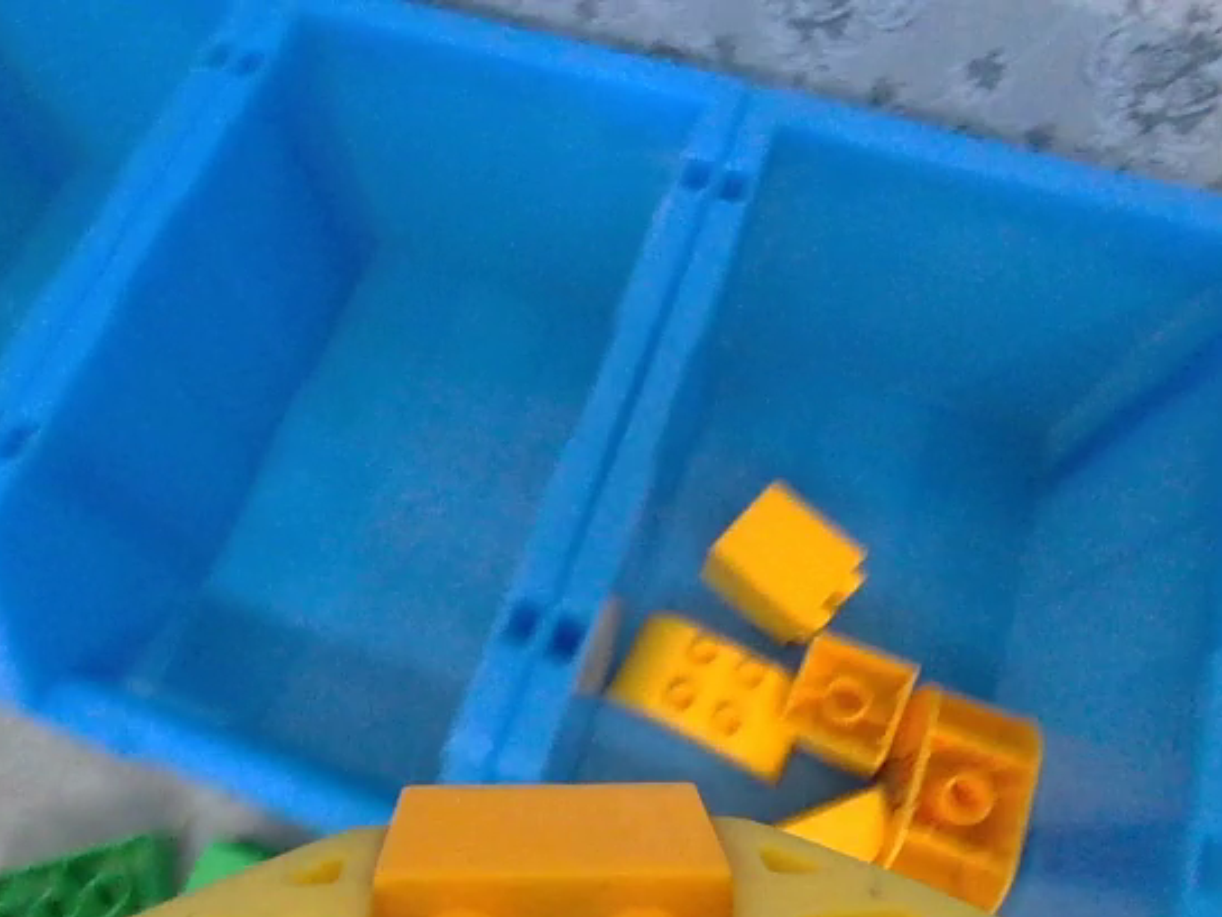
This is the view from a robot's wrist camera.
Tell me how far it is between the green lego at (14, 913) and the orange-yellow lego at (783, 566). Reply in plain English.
A straight line from the green lego at (14, 913) to the orange-yellow lego at (783, 566) would be 269mm long.
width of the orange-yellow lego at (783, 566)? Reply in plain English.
The span of the orange-yellow lego at (783, 566) from edge to edge is 43mm.
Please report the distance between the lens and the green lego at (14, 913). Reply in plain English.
The green lego at (14, 913) sits 276mm from the camera.
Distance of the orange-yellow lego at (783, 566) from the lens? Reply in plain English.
The camera sees the orange-yellow lego at (783, 566) at a depth of 282mm.
